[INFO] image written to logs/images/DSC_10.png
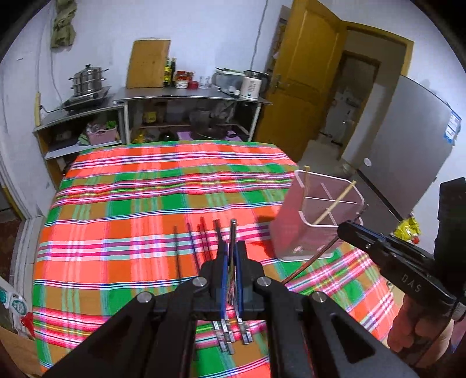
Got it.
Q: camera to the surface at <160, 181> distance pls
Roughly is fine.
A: 15 in
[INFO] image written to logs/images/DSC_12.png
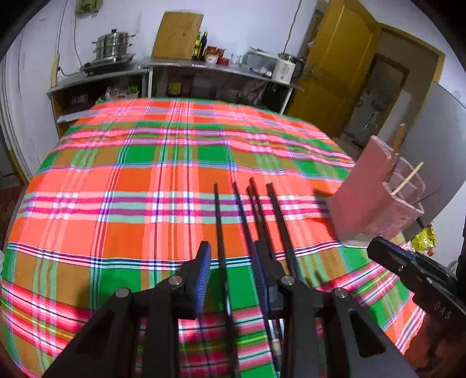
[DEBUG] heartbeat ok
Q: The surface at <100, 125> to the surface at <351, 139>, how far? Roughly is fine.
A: 154 in
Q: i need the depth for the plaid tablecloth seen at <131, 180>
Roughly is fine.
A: 8 in
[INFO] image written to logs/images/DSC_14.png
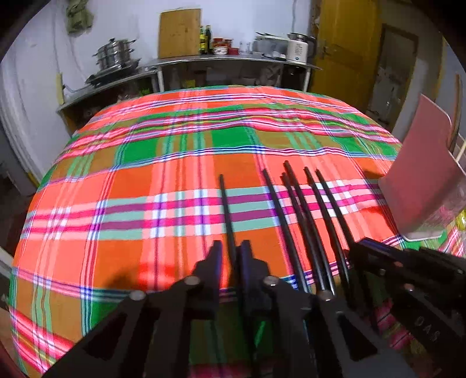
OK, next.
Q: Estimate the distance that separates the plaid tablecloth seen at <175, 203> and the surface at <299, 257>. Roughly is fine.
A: 4 in
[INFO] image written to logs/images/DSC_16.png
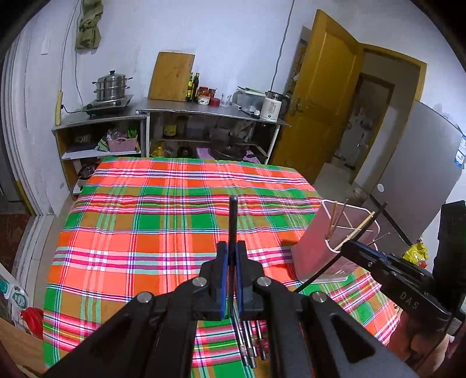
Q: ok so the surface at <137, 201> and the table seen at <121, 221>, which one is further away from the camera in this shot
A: the surface at <137, 201>
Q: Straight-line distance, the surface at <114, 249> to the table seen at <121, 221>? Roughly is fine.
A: 3 in
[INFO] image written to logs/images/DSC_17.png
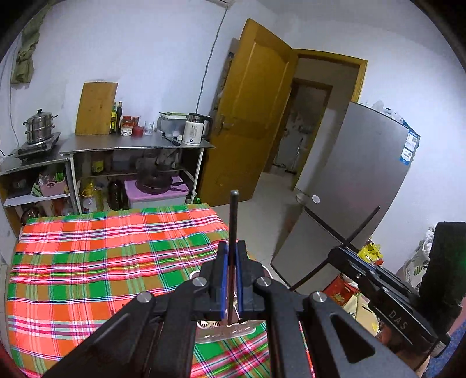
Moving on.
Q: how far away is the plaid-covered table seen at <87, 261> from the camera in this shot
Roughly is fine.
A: 13 in
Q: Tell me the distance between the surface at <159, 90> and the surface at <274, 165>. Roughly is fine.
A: 109 in
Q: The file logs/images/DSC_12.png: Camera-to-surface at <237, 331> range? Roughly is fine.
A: 5 in
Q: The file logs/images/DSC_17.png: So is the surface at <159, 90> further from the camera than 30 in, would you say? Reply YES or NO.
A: YES
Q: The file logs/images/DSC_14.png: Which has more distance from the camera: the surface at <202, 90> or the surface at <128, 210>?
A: the surface at <202, 90>
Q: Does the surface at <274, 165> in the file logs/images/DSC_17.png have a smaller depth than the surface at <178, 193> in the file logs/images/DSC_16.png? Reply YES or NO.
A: NO
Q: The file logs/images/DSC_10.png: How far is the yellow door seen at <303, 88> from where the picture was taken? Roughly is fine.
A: 54 in
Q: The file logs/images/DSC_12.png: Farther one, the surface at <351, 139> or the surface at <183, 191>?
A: the surface at <351, 139>
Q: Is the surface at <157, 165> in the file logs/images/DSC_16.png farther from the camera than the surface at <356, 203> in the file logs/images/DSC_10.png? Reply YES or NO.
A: YES
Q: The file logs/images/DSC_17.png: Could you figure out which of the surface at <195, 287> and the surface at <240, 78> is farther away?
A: the surface at <240, 78>
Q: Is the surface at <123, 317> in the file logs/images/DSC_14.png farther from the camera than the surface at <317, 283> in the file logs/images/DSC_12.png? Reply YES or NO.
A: NO
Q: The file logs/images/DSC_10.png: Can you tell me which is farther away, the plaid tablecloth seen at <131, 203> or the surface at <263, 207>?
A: the surface at <263, 207>
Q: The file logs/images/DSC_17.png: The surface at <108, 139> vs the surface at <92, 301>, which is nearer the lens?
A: the surface at <92, 301>
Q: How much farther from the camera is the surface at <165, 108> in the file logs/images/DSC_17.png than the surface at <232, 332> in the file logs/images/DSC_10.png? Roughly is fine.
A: 46 in
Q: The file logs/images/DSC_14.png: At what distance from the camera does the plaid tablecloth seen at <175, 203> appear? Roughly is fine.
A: 6 in
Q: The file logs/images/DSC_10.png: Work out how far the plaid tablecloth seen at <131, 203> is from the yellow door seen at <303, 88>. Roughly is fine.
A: 69 in
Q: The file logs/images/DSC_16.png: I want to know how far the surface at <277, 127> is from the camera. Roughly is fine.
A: 52 in
